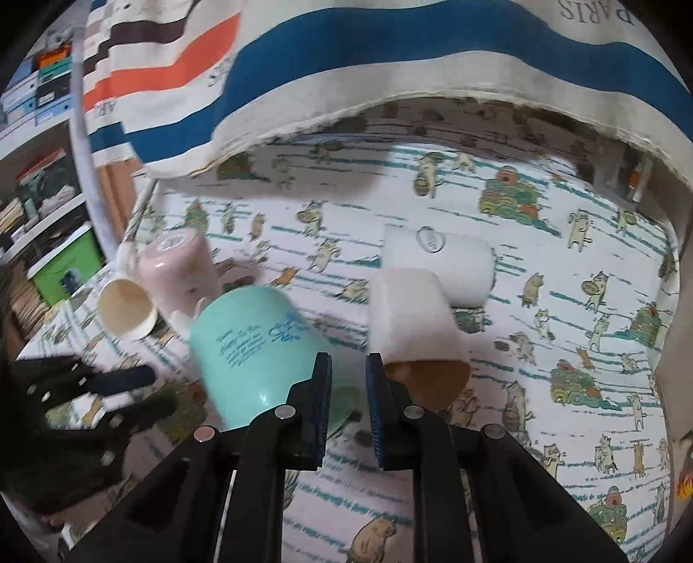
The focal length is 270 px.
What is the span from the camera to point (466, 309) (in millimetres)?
271

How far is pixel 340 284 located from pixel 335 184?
128mm

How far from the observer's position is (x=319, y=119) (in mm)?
192

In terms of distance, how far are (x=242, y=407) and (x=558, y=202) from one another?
34.2cm

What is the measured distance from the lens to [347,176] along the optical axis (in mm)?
308

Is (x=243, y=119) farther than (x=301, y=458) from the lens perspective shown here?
Yes

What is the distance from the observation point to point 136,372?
0.14 m

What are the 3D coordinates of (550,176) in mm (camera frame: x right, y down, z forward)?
(226, -128, 210)

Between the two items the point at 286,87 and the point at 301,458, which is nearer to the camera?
the point at 301,458

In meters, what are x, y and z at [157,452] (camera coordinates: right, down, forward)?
(-0.155, 0.131, 0.145)

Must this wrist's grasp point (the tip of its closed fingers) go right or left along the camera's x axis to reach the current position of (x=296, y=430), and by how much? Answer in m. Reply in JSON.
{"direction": "left", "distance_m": 0.017}

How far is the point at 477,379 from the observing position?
0.662 ft

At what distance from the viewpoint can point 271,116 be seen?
7.70 inches

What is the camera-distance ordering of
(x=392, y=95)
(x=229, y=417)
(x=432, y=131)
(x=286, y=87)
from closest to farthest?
(x=229, y=417), (x=286, y=87), (x=392, y=95), (x=432, y=131)

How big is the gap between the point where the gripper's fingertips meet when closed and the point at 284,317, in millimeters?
49

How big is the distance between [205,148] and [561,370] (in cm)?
49.4

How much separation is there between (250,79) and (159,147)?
254 mm

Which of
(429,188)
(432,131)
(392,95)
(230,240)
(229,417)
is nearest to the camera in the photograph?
(229,417)

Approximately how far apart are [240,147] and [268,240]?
0.531 feet

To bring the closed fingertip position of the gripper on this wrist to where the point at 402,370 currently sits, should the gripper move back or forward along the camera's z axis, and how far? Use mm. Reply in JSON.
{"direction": "forward", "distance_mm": 19}

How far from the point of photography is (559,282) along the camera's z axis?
244 millimetres

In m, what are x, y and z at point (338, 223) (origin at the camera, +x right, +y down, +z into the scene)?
(-0.011, -0.091, 0.342)

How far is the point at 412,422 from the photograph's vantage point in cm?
7.3

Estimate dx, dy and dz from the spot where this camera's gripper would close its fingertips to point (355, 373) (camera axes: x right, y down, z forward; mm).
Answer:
(6, 31, 87)

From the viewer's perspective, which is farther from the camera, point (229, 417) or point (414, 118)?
point (414, 118)

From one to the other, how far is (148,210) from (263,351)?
1.631 ft

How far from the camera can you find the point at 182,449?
0.06 m
